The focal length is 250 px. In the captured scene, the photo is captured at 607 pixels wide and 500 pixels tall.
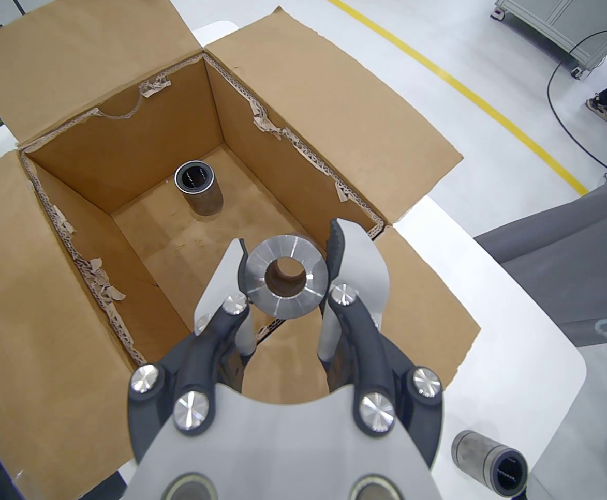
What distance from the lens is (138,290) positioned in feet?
0.86

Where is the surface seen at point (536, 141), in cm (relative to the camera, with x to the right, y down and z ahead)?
(144.3, -66.3, 143.5)

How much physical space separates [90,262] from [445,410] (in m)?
0.45

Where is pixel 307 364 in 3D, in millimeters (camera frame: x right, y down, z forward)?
(2, 86, 186)

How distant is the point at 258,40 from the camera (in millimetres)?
279

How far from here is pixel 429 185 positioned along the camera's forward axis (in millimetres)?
239

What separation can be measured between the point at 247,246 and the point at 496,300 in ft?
1.31

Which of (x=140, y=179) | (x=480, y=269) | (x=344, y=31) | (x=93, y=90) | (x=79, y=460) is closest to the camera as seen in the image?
(x=79, y=460)

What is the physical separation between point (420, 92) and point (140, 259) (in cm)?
176.3

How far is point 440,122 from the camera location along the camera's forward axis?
4.554ft

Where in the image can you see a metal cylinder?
[288,282]

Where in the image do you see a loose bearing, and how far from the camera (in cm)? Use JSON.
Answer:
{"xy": [491, 465], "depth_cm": 25.5}

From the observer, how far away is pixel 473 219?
3.905ft

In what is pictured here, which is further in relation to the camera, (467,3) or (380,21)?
(467,3)

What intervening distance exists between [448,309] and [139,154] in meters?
0.41

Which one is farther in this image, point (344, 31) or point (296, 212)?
point (344, 31)

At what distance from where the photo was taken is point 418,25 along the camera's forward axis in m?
1.73

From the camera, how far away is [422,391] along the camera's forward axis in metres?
0.07

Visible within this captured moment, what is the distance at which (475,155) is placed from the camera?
1333 millimetres
